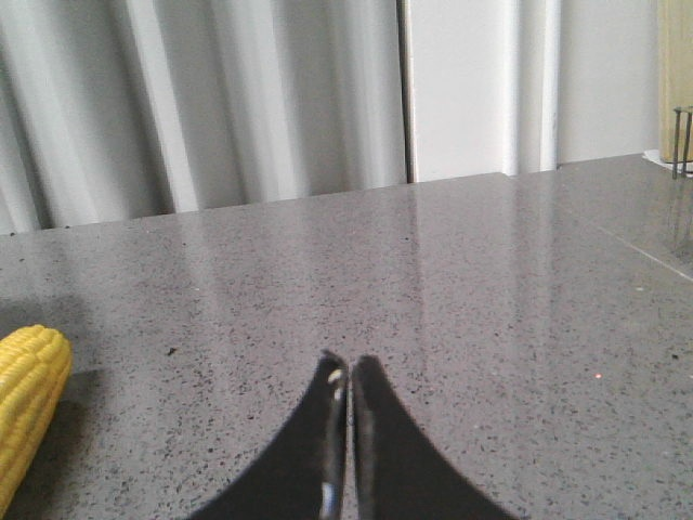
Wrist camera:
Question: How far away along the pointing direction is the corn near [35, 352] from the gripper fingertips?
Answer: 0.139 metres

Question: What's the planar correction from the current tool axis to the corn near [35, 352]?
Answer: Left 0.158 metres / down 0.073 metres

